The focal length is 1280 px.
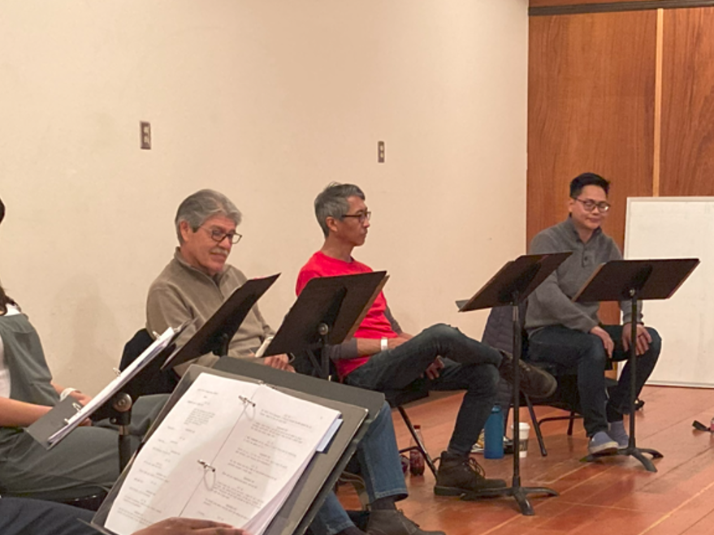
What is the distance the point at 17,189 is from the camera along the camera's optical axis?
4.71 metres

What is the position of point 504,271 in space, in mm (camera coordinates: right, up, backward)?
(501, -14, -4335)

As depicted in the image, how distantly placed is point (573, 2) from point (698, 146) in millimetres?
1240

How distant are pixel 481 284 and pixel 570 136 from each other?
117cm

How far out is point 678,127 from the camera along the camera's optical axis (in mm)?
7928

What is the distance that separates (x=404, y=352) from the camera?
462cm

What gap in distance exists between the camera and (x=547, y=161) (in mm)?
8340

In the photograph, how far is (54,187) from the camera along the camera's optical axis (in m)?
4.86

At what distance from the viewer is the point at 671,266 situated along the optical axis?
5.04 meters

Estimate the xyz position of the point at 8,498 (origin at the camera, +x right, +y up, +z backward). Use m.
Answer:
(-0.74, -0.49, -2.82)

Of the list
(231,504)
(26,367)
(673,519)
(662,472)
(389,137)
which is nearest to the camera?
(231,504)

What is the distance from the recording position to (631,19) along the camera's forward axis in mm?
8017

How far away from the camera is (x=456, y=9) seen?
7453 millimetres

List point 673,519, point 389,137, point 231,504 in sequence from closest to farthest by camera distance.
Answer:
point 231,504 < point 673,519 < point 389,137

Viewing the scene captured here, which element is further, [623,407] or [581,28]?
[581,28]

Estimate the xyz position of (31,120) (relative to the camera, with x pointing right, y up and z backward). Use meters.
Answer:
(-1.16, 0.53, -4.76)

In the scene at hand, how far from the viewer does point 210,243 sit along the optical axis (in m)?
4.44

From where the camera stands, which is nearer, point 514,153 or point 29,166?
point 29,166

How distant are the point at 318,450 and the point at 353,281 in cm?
214

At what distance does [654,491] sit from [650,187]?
349cm

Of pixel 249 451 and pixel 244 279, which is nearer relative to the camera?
pixel 249 451

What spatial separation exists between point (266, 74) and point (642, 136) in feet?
10.1

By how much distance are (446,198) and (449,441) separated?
2.15 m
